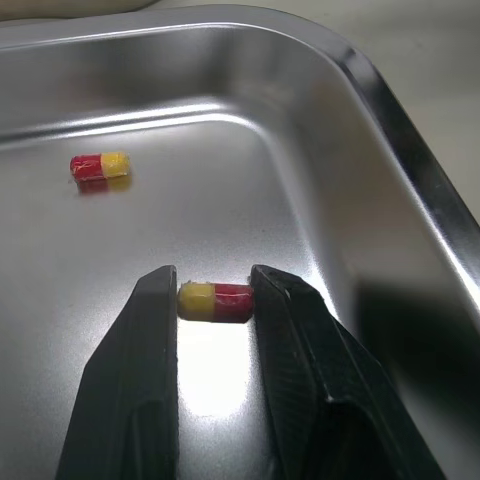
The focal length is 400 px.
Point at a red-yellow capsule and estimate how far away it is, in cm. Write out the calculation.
Location: (217, 301)
Edge pixels: (214, 322), (216, 283)
Apparent size = √((216 - 214)² + (322 - 283)²) = 39 px
True size ≈ 1.0 cm
Depth = focal length · true size / apparent size = 400 · 1.0 / 39 = 10.3 cm
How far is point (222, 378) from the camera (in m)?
0.095
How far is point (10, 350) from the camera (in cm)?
10.0
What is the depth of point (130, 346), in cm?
7.0
